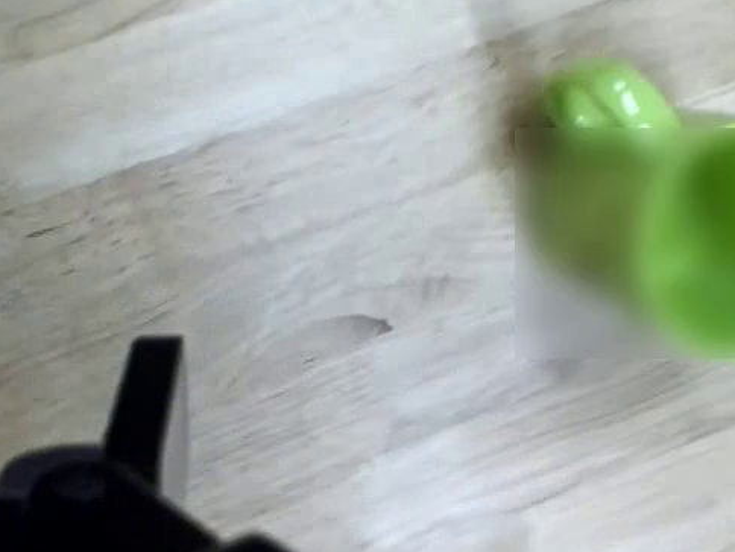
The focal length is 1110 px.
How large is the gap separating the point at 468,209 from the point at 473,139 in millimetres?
29

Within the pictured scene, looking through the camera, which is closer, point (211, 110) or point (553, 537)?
point (211, 110)

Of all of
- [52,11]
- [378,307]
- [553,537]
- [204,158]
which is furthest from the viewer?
[553,537]

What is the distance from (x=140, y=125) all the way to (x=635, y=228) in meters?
0.190

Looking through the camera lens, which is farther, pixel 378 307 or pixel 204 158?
pixel 378 307

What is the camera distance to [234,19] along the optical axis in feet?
1.410

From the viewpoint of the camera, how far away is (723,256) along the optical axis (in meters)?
0.474

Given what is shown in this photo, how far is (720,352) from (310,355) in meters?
0.161

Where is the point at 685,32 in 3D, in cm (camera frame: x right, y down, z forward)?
(13.3, -10.3, 47.8)

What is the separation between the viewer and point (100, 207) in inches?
17.04

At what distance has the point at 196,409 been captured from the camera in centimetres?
46.1

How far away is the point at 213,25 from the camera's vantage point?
16.87 inches

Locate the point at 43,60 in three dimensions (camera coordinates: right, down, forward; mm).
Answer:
(-124, -82, 415)

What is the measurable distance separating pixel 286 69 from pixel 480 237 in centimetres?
11.0

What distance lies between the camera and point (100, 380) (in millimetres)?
448

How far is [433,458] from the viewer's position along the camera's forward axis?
493 mm

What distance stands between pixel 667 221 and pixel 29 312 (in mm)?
270

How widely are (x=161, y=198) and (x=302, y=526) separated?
0.514 feet

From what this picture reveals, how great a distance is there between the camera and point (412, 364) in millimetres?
480

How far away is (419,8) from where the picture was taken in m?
0.448

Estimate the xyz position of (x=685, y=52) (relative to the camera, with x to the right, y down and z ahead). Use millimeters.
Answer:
(133, -95, 480)

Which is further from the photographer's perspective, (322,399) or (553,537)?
(553,537)

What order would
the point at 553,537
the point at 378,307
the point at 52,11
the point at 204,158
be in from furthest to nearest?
the point at 553,537, the point at 378,307, the point at 204,158, the point at 52,11
